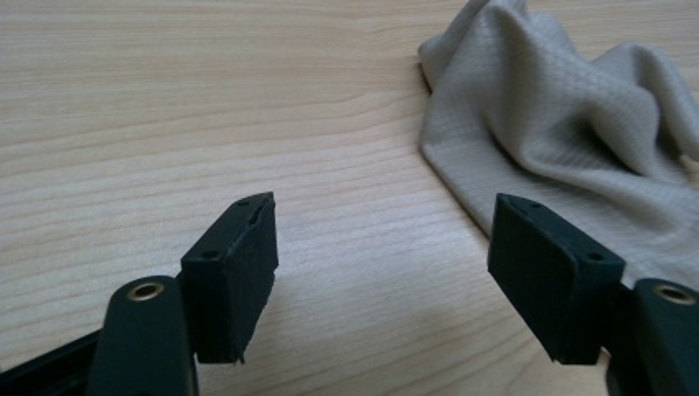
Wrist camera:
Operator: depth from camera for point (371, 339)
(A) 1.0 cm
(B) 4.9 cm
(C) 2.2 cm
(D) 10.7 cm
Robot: D
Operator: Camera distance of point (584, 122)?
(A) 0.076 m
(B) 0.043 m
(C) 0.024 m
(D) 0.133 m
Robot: D
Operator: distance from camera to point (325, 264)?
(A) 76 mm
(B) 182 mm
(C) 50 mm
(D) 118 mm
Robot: D
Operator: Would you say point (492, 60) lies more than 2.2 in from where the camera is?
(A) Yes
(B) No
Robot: A
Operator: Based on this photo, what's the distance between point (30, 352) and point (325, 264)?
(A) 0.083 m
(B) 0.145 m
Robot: A
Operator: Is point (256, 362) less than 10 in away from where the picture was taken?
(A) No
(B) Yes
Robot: B
